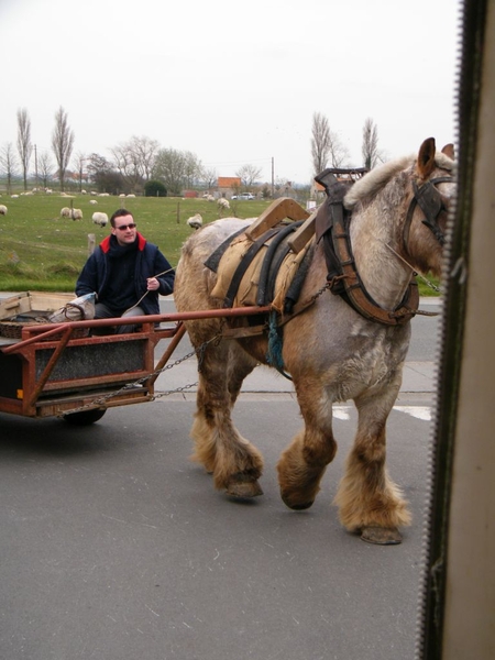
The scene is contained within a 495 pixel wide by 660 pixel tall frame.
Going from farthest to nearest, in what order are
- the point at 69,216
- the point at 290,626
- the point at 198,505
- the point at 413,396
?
1. the point at 69,216
2. the point at 413,396
3. the point at 198,505
4. the point at 290,626

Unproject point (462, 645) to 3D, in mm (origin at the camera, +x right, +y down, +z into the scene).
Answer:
(303, 444, 1218)

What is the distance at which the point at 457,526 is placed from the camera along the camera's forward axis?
1.20m

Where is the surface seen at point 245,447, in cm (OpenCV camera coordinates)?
(-1, 75, 554)

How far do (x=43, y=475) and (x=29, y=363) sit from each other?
0.75 meters

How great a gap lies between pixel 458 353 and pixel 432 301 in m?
13.9

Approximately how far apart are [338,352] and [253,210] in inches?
1638

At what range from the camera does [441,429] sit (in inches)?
47.1

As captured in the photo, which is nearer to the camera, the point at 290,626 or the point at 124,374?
the point at 290,626

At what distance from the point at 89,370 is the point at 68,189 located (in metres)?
76.5

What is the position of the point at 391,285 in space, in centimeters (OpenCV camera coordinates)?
(72, -22, 435)

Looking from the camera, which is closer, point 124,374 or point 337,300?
point 337,300

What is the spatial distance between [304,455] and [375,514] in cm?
55

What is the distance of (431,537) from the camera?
1242 millimetres

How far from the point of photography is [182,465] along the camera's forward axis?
6098 mm

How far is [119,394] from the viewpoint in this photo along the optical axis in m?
6.21

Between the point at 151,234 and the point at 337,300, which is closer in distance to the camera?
the point at 337,300

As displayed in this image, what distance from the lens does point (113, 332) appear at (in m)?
6.50

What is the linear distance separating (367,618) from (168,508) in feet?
5.69

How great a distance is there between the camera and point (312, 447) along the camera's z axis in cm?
457

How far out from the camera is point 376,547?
468 cm

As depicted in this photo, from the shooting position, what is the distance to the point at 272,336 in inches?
193

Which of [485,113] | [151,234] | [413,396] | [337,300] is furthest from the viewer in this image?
[151,234]
